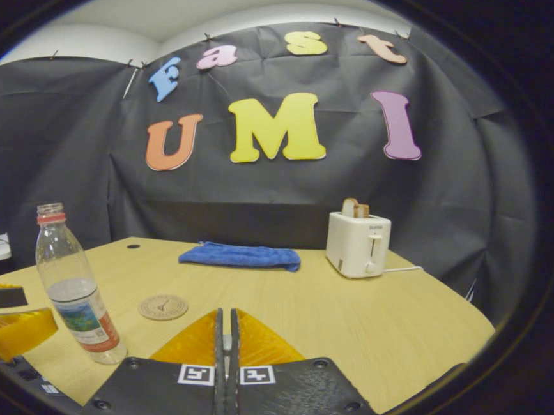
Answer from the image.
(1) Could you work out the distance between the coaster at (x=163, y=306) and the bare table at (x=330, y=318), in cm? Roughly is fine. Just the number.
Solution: 29
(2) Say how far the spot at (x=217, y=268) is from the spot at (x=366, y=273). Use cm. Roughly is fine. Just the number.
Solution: 39
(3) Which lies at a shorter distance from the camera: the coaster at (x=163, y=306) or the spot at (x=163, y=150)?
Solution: coaster at (x=163, y=306)
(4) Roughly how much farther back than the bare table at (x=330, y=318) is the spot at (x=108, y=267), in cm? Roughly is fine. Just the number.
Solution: 11
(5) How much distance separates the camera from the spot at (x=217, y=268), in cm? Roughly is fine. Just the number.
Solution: 51
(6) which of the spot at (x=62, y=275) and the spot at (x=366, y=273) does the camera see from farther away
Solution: spot at (x=366, y=273)
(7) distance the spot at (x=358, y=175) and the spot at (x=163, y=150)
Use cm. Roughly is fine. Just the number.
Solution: 82
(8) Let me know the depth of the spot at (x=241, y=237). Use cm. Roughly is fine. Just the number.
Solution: 73
